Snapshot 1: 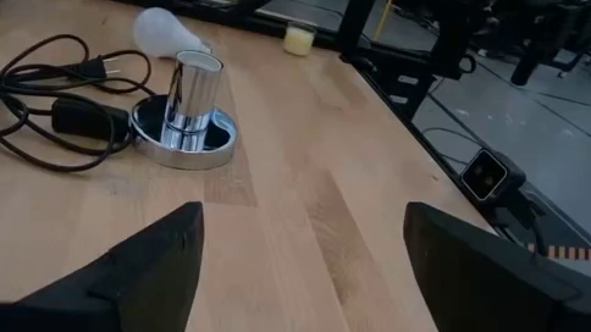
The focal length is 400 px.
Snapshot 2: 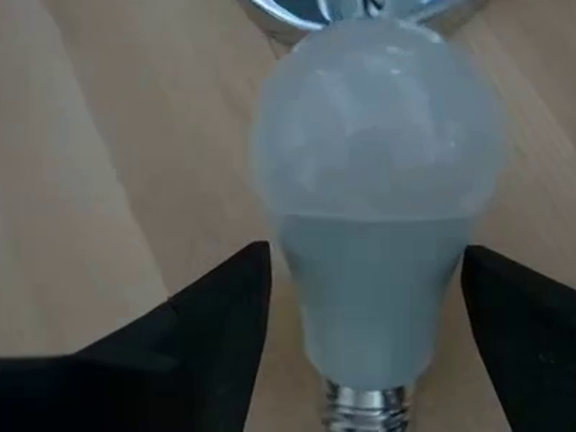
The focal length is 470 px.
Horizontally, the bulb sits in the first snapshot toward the left.
